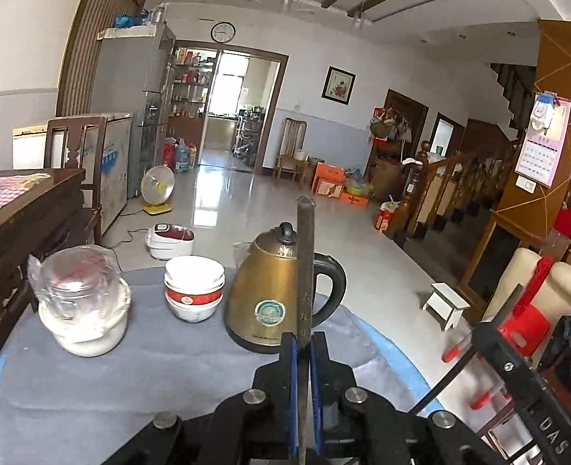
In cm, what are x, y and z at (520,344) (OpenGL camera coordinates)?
(135.8, -59.9, -112.4)

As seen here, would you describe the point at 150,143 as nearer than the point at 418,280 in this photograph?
No

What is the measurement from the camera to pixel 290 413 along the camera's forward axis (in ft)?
0.23

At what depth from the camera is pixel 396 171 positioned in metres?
4.49

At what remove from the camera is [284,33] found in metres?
3.71

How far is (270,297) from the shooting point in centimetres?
46.5

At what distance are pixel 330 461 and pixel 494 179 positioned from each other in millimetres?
3941

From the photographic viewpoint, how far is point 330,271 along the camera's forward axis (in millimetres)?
509

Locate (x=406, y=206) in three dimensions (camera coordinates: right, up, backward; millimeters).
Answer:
(1380, 320, -3074)

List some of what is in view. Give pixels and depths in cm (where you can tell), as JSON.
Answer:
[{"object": "brass electric kettle", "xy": [271, 292], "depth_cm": 46.5}, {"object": "plastic-wrapped jar", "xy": [81, 302], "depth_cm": 33.8}, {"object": "dark wooden side table", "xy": [7, 227]}, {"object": "grey-clothed table", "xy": [113, 390], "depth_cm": 34.0}, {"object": "flat metal utensil", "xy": [306, 265]}]

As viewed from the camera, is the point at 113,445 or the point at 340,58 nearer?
the point at 113,445

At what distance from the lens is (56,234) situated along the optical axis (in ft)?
1.91

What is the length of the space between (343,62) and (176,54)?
2.65 m

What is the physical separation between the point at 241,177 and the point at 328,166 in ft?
4.24

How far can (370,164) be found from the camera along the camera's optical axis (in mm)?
4916

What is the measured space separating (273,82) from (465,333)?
427.7 centimetres

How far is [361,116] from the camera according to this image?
4517mm

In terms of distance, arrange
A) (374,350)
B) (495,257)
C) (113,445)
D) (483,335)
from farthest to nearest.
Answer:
(495,257) → (374,350) → (113,445) → (483,335)
